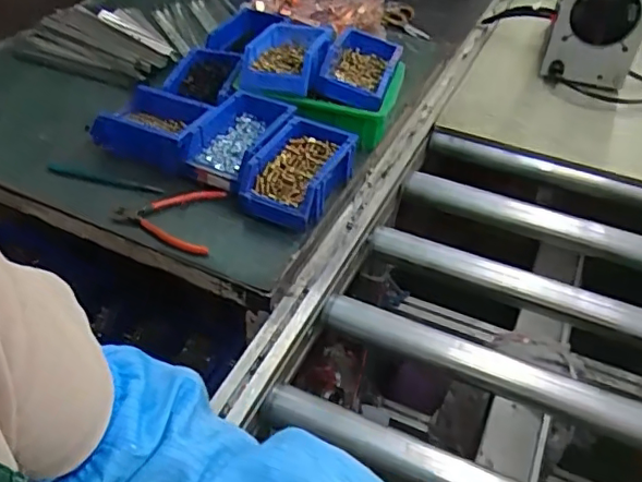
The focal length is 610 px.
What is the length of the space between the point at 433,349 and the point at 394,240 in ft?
0.621

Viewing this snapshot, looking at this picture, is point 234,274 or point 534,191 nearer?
point 234,274

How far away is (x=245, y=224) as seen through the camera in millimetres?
823

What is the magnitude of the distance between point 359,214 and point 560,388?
0.354 m

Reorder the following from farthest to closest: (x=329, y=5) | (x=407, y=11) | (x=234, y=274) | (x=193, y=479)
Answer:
(x=407, y=11)
(x=329, y=5)
(x=234, y=274)
(x=193, y=479)

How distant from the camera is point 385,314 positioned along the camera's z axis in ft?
2.511

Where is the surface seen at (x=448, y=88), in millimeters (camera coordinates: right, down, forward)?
(244, -290, 1167)

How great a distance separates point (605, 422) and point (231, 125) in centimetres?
64.0

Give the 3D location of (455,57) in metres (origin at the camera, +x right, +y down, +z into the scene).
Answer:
(0.284, -0.389, 1.294)

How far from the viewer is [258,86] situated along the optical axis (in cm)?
94.3

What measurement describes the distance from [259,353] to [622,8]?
0.886 meters

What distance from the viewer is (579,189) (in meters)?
1.031

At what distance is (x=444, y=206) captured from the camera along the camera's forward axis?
97.1 cm

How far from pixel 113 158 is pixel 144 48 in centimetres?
30.7

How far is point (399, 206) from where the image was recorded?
0.989 metres

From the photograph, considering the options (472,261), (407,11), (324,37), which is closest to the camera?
(472,261)

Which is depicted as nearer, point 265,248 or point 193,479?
point 193,479

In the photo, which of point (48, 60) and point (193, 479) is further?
point (48, 60)

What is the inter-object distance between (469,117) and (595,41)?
0.968 feet

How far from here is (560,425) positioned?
98.7 centimetres

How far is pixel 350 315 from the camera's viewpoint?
0.765 meters

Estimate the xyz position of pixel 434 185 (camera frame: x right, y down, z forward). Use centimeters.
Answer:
(18.0, -8.7, 97.1)

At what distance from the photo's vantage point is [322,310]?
0.773 m
